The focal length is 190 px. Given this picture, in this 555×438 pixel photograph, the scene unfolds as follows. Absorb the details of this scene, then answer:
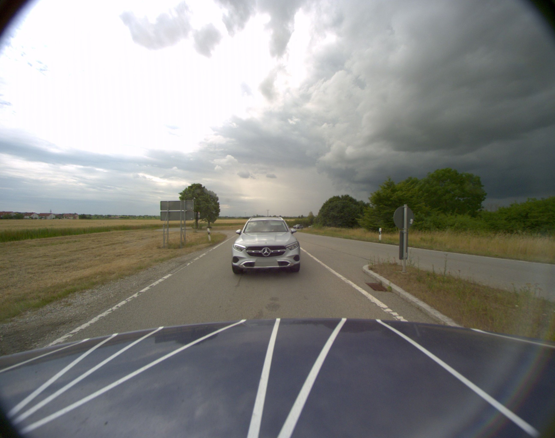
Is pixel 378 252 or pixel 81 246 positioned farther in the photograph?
pixel 81 246

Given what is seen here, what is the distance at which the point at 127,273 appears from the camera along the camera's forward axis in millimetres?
6340

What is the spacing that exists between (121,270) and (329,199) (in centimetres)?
4808

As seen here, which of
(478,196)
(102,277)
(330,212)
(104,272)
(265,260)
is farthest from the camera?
(330,212)

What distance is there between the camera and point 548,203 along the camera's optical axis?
15308 mm

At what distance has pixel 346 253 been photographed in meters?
9.26

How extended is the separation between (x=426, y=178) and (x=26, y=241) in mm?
46661

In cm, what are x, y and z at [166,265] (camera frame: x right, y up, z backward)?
(-419, -167, -726)

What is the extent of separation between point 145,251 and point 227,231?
17.1 meters

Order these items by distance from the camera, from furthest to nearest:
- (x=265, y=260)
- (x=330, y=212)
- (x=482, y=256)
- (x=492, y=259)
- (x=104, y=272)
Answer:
(x=330, y=212) > (x=482, y=256) > (x=492, y=259) > (x=104, y=272) > (x=265, y=260)

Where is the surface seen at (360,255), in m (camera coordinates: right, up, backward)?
(3.72, -1.56, -8.90)

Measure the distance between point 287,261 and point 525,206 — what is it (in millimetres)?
23716

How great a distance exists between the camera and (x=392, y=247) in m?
12.0

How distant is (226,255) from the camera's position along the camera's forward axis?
9.12 metres

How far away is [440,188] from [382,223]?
810 cm

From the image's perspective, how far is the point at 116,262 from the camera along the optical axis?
8.49 metres

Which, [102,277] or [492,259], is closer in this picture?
[102,277]

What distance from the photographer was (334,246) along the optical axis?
1179cm

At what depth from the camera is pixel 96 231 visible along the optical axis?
24.3 meters

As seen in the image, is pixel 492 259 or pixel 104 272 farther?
pixel 492 259

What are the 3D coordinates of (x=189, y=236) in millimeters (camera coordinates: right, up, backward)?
(-9063, -1607, -19877)

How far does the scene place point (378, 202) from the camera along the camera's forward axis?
22365mm

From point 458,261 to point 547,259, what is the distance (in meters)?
4.79
